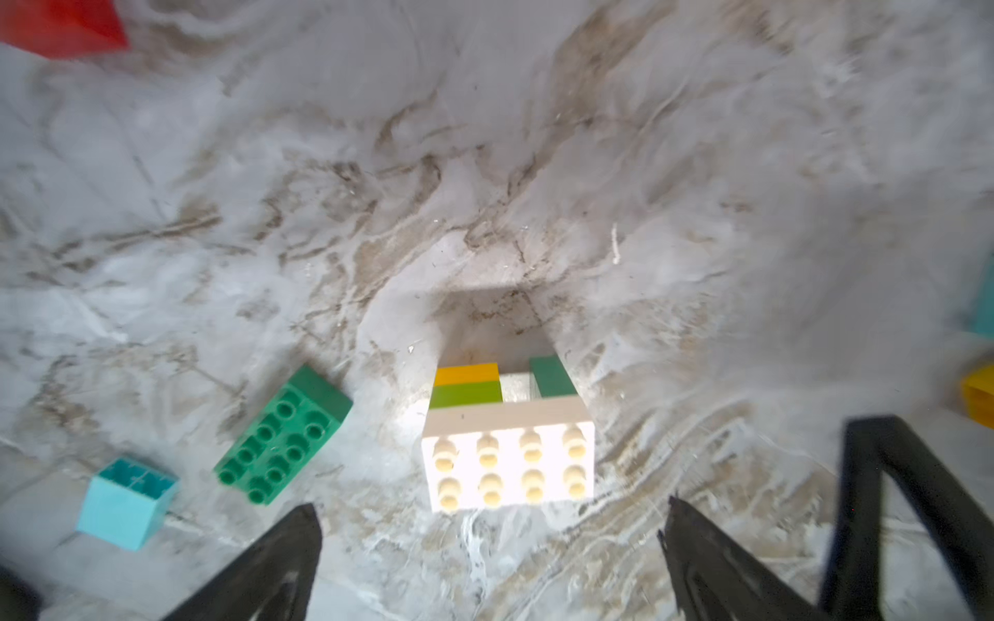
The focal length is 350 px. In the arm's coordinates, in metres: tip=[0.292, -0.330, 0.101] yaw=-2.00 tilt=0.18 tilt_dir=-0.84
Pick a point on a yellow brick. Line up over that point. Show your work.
Yellow brick: pixel (474, 373)
Spot straight below the gripper: (485, 446)
Error right in the image ≈ -0.002 m
Error up in the image ≈ 0.005 m
Image right, in the arm's axes = (cos(yaw), sin(yaw)) = (cos(-2.00), sin(-2.00)) = (-0.416, -0.909)
Image up, in the arm's axes = (-sin(yaw), cos(yaw)) = (0.909, -0.416)
Move = error right * image right + error up * image up = -0.002 * (-0.416, -0.909) + 0.005 * (0.909, -0.416) = (0.005, 0.000) m
Goal = tip + move = (0.292, -0.330) + (0.005, 0.000) = (0.297, -0.330) m
Length of the move = sqrt(0.005^2 + 0.000^2) = 0.005 m
Already lined up (within 0.02 m)? 0.005 < 0.02, so yes
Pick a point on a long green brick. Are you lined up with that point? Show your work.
Long green brick: pixel (302, 417)
Spot straight below the gripper: (485, 446)
Error right in the image ≈ -0.084 m
Error up in the image ≈ -0.011 m, ignoring height (the point only appears above the landing spot because of the viewpoint)
Image right, in the arm's axes = (cos(yaw), sin(yaw)) = (cos(-2.00), sin(-2.00)) = (-0.416, -0.909)
Image up, in the arm's axes = (-sin(yaw), cos(yaw)) = (0.909, -0.416)
Move = error right * image right + error up * image up = -0.084 * (-0.416, -0.909) + (-0.011) * (0.909, -0.416) = (0.025, 0.081) m
Goal = tip + move = (0.292, -0.330) + (0.025, 0.081) = (0.317, -0.249) m
Length of the move = sqrt(0.025^2 + 0.081^2) = 0.085 m
Lined up (within 0.02 m)? 0.085 >= 0.02, so no
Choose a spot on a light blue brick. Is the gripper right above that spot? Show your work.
Light blue brick: pixel (129, 494)
Spot straight below the gripper: (485, 446)
Error right in the image ≈ -0.180 m
Error up in the image ≈ -0.054 m
Image right, in the arm's axes = (cos(yaw), sin(yaw)) = (cos(-2.00), sin(-2.00)) = (-0.416, -0.909)
Image up, in the arm's axes = (-sin(yaw), cos(yaw)) = (0.909, -0.416)
Move = error right * image right + error up * image up = -0.180 * (-0.416, -0.909) + (-0.054) * (0.909, -0.416) = (0.026, 0.186) m
Goal = tip + move = (0.292, -0.330) + (0.026, 0.186) = (0.318, -0.144) m
Length of the move = sqrt(0.026^2 + 0.186^2) = 0.188 m
Lined up (within 0.02 m)? 0.188 >= 0.02, so no
